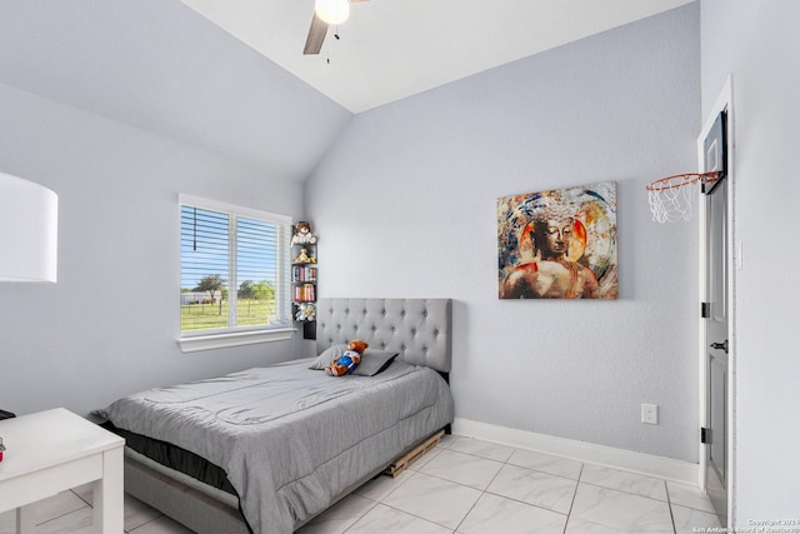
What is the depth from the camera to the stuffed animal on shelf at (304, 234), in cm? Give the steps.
Edge pixels: (291, 237), (317, 237)
Actual size across the view: about 27.1 cm
Size in the image = 317 - 291 = 26 px
Focal length: about 390 px
Depth = focal length * actual size / size in the image = 390 * 27.1 / 26 = 406.5 cm
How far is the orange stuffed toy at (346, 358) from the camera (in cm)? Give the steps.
Edge pixels: (365, 341), (332, 376)
Actual size across the view: about 37.7 cm
Size in the image = sqrt((365 - 332)^2 + (376 - 341)^2) = 48 px
Depth = focal length * actual size / size in the image = 390 * 37.7 / 48 = 306.3 cm
